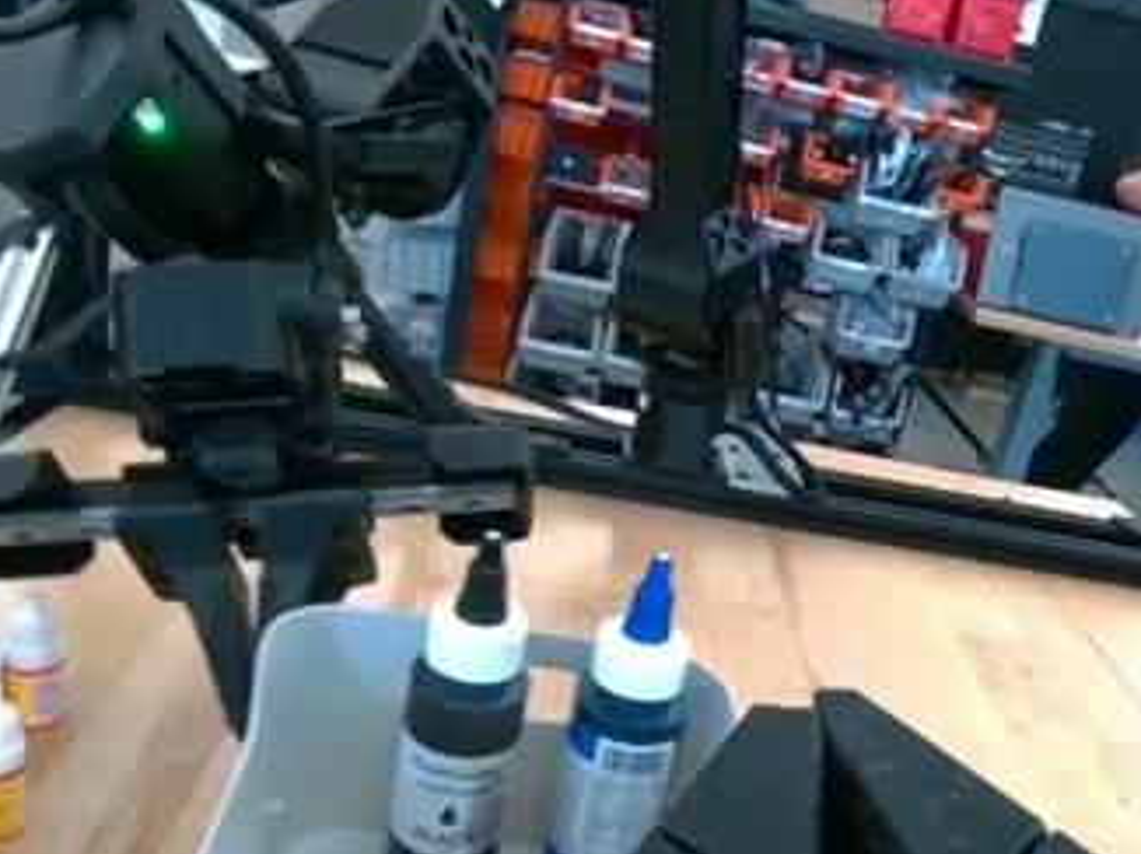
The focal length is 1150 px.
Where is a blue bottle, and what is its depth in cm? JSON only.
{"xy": [631, 719], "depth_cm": 32.0}
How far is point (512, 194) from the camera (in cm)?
238.7
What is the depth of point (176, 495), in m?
0.346
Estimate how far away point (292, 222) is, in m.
0.381
